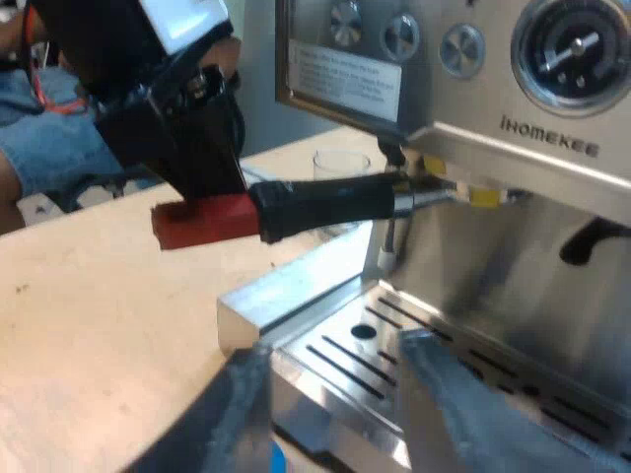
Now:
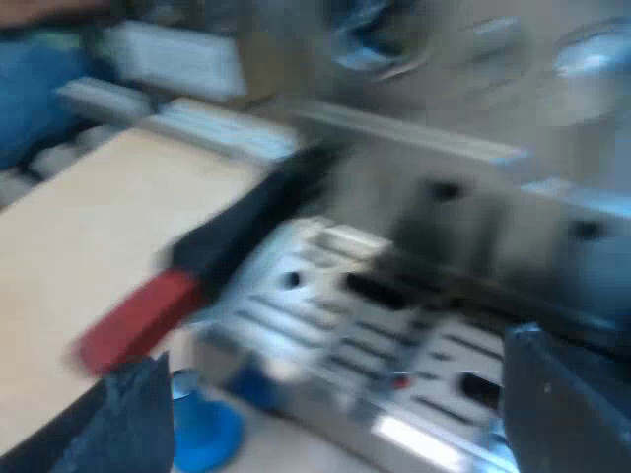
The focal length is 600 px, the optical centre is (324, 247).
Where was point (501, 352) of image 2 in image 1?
[574, 448]
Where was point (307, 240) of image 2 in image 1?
[377, 301]
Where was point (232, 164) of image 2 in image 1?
hidden
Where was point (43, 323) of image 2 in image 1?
[87, 325]
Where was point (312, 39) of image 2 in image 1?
[511, 69]
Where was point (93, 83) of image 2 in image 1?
hidden
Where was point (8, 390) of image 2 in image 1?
[37, 380]
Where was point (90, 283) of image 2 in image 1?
[141, 299]
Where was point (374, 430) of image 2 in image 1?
out of view
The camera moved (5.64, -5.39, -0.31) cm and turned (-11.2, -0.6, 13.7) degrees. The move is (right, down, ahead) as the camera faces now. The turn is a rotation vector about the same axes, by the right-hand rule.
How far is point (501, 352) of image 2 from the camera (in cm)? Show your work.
Match in image 1: (574, 448)
Lens distortion: small
Without the rotation = (574, 448) rotated by (11.2, 0.6, -13.7) degrees = (598, 263)
Shift in x = 598 - 501 = 97 px
Pixels from centre = 598 - 324 = 274 px
Depth = (focal length · move right - pixels from centre · move ahead) / shift = (600 · 5.64 - 274 · (-0.31)) / 97 = (3384 - (-84.94)) / 97 = 3468.94 / 97 = 35.8 cm
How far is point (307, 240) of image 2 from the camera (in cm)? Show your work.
Match in image 1: (377, 301)
Lens distortion: small
Without the rotation = (377, 301) rotated by (11.2, 0.6, -13.7) degrees = (381, 169)
Shift in x = 381 - 307 = 74 px
Pixels from centre = 381 - 324 = 57 px
Depth = (focal length · move right - pixels from centre · move ahead) / shift = (600 · 5.64 - 57 · (-0.31)) / 74 = (3384 - (-17.67)) / 74 = 3401.67 / 74 = 46.0 cm
